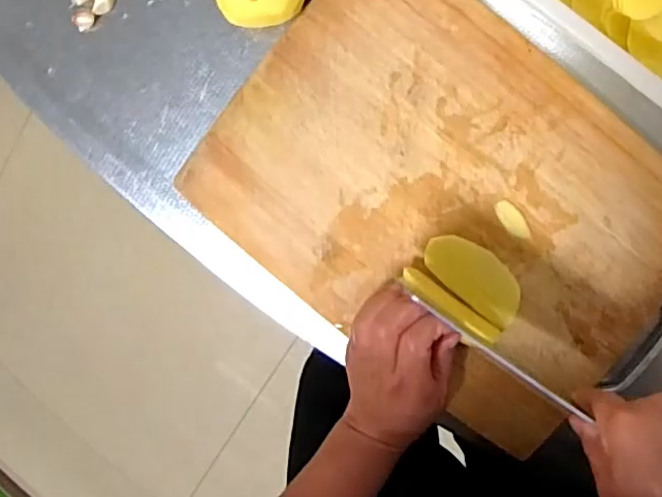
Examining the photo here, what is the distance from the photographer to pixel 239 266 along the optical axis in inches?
19.74

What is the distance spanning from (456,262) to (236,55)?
0.774 ft

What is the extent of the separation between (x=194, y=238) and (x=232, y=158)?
7.6 centimetres

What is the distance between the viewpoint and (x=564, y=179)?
44.3 centimetres

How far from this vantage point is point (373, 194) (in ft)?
1.54

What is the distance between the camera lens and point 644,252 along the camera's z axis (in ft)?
1.45

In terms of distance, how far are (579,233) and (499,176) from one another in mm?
75

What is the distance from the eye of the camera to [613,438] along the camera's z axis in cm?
31.2

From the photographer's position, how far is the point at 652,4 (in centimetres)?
39.9

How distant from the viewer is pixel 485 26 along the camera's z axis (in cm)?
43.4

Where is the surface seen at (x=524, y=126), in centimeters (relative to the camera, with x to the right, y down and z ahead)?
(14.0, -8.9, 44.2)

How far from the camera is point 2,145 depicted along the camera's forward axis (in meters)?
1.28

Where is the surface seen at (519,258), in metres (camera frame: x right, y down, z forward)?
(0.139, 0.009, 0.459)

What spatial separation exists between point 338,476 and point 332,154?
234mm

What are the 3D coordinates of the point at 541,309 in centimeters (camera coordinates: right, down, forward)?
(15.6, 4.9, 46.2)

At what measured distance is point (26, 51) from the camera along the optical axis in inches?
20.39
